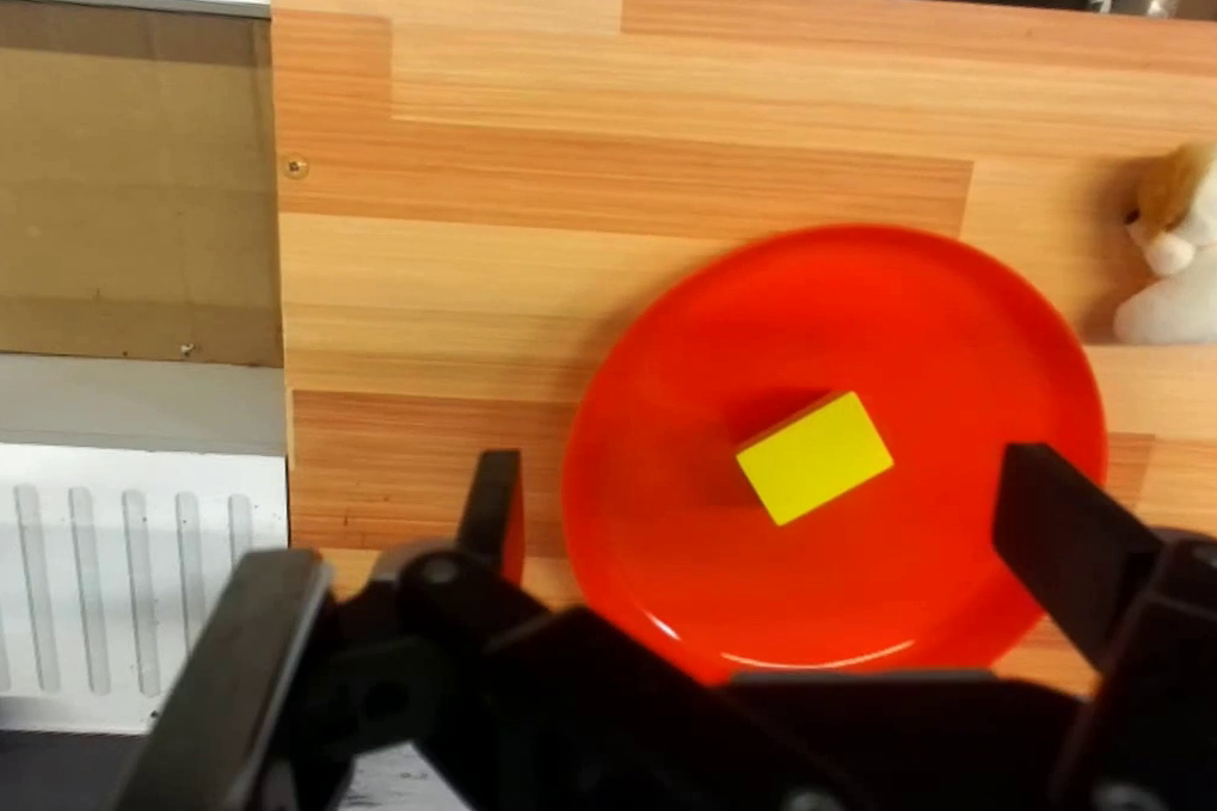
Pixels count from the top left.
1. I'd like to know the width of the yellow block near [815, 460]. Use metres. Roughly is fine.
0.03
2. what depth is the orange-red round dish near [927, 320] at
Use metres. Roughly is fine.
0.30
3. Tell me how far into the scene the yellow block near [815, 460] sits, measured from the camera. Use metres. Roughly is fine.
0.30
